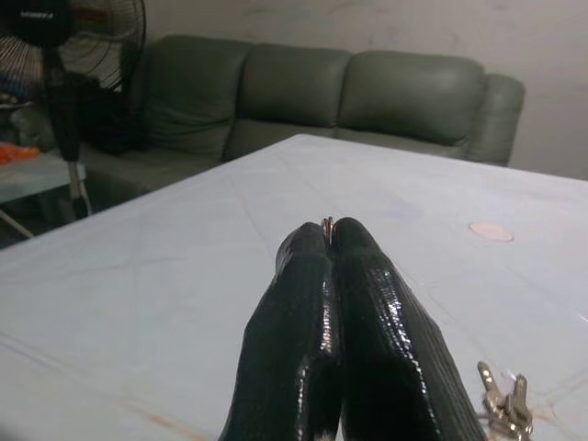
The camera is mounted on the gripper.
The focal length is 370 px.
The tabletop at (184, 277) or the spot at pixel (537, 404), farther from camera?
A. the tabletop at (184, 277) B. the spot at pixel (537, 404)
A
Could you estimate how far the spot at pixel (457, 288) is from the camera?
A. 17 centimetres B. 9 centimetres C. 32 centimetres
C
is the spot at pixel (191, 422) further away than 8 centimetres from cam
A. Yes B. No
A
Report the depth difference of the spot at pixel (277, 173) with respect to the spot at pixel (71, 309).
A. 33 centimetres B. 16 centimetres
A
